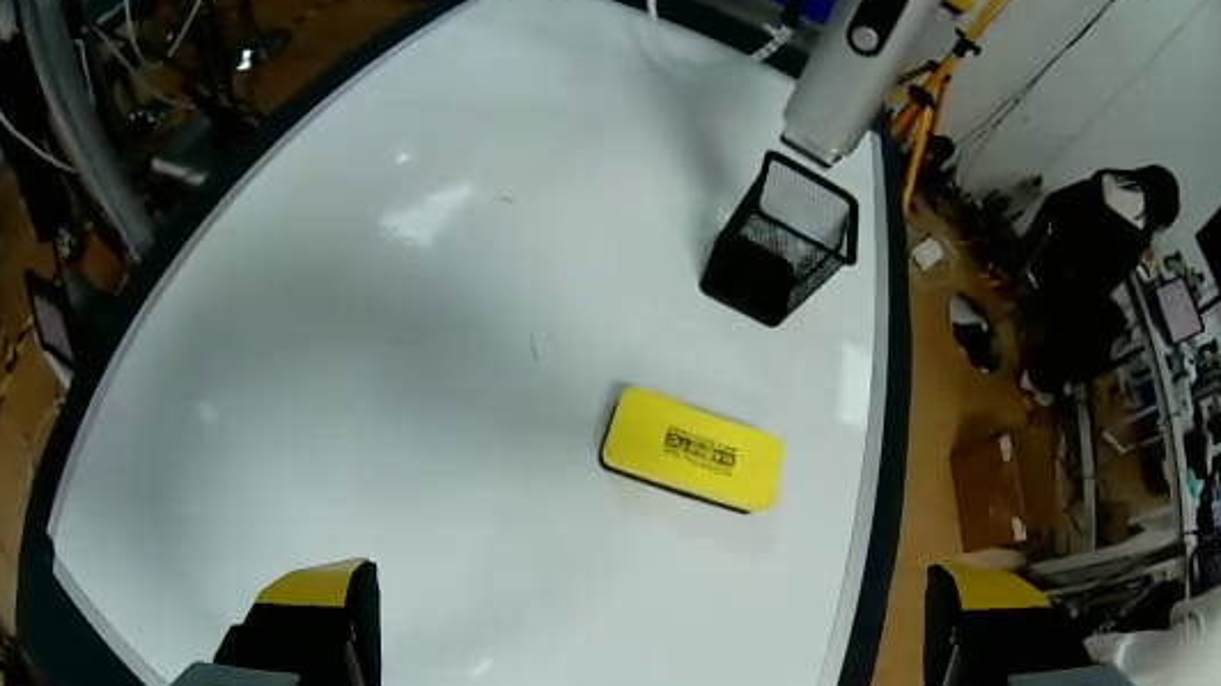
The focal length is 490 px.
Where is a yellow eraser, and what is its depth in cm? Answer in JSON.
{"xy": [669, 443], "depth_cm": 28.2}
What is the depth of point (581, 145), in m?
0.399
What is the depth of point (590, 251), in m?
0.352
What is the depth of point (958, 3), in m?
0.167
